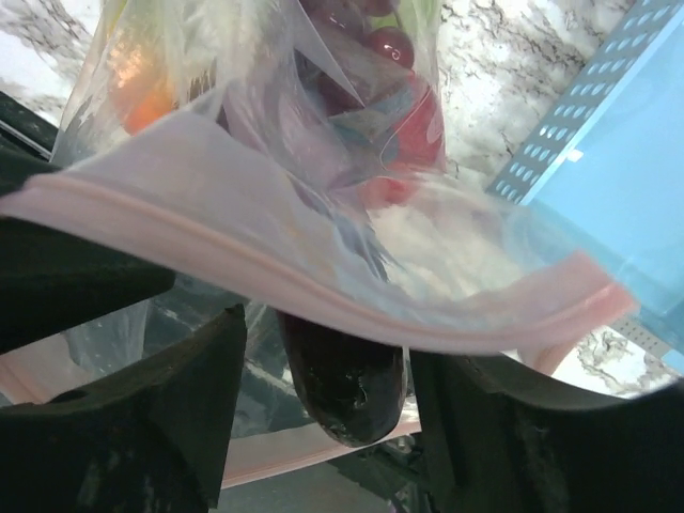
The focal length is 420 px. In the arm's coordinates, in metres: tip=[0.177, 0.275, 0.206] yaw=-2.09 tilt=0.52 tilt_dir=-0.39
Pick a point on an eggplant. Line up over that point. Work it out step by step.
Eggplant: at (347, 376)
Going straight down, the gripper lands at: (328, 314)
Error right in the image ≈ 0.008 m
Error up in the image ≈ -0.014 m
Image right, in the arm's axes = (cos(yaw), sin(yaw)) = (cos(-2.09), sin(-2.09)) = (-0.496, -0.868)
Image up, in the arm's axes = (-sin(yaw), cos(yaw)) = (0.868, -0.496)
Move = error right × image right + error up × image up = 0.008 × (-0.496, -0.868) + (-0.014) × (0.868, -0.496) = (-0.016, 0.000) m
Goal = tip + move = (0.177, 0.275) + (-0.016, 0.000) = (0.161, 0.275) m
Distance to move = √((-0.016)² + 0.000²) = 0.016 m
Lined up before the move (within 0.02 m)? 0.016 < 0.02, so yes
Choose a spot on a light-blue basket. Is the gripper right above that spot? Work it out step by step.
Light-blue basket: at (600, 166)
Going straight down, the gripper lands at: (328, 314)
Error right in the image ≈ 0.179 m
Error up in the image ≈ 0.026 m
Image right, in the arm's axes = (cos(yaw), sin(yaw)) = (cos(-2.09), sin(-2.09)) = (-0.496, -0.868)
Image up, in the arm's axes = (-sin(yaw), cos(yaw)) = (0.868, -0.496)
Move = error right × image right + error up × image up = 0.179 × (-0.496, -0.868) + 0.026 × (0.868, -0.496) = (-0.066, -0.168) m
Goal = tip + move = (0.177, 0.275) + (-0.066, -0.168) = (0.111, 0.107) m
Distance to move = √((-0.066)² + (-0.168)²) = 0.180 m
Lined up (within 0.02 m)? 0.180 ≥ 0.02, so no
